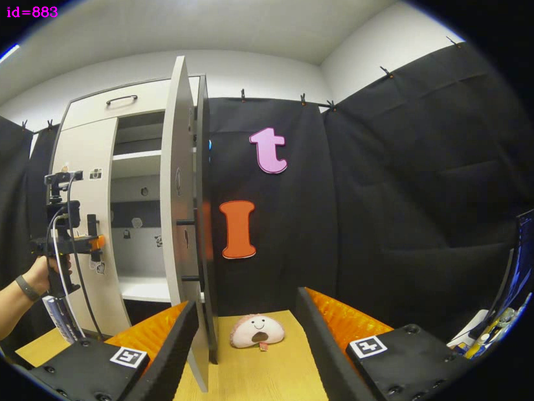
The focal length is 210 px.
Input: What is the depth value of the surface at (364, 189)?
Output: approx. 48.6in
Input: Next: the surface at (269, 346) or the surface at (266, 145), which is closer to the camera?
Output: the surface at (269, 346)
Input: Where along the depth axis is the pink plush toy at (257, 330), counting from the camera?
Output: approx. 31.4in
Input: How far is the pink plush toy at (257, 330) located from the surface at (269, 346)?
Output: approx. 5.3in
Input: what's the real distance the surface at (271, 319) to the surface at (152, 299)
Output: approx. 23.3in
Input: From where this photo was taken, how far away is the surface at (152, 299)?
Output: approx. 21.0in
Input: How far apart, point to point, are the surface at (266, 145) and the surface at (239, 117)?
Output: approx. 11.0in
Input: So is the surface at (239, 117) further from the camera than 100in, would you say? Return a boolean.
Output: false
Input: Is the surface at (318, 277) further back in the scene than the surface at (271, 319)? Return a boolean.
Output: true
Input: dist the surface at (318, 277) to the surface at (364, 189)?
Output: approx. 28.1in
